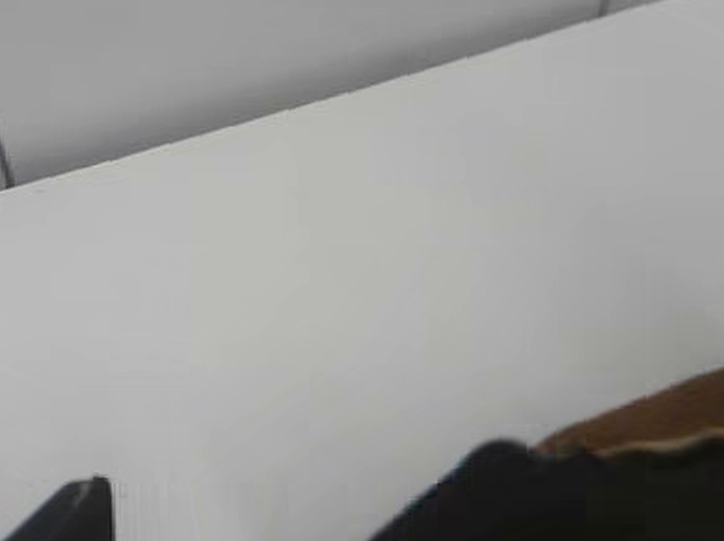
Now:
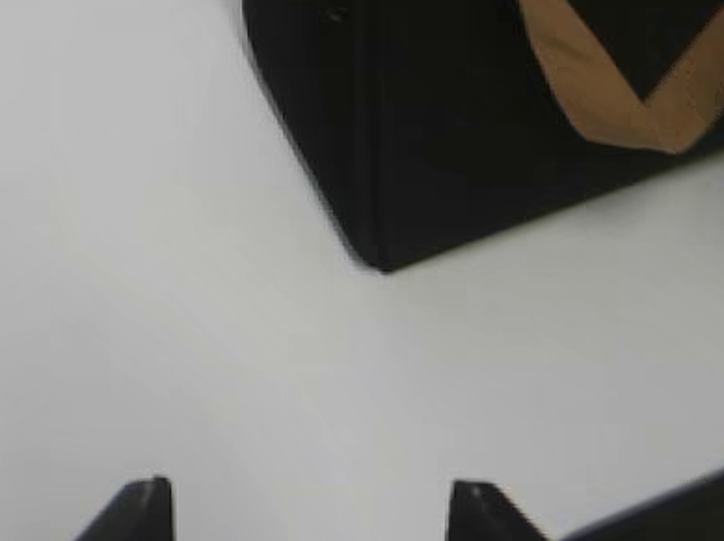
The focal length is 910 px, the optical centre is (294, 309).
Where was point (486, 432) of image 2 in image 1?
out of view
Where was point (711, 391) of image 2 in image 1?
out of view
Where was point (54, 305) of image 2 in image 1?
out of view
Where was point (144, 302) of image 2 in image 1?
out of view
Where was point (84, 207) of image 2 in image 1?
out of view
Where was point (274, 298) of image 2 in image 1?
out of view
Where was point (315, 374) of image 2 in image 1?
out of view
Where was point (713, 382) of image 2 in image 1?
out of view
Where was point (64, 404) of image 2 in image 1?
out of view
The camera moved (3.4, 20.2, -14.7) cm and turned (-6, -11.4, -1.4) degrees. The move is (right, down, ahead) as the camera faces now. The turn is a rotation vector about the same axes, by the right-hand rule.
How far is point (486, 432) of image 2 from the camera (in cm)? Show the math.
Same point in image 1: out of view, so can't triangulate
Depth ~ 29.6 cm
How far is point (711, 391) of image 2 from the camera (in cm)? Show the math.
Same point in image 1: out of view, so can't triangulate
Depth ~ 31.7 cm
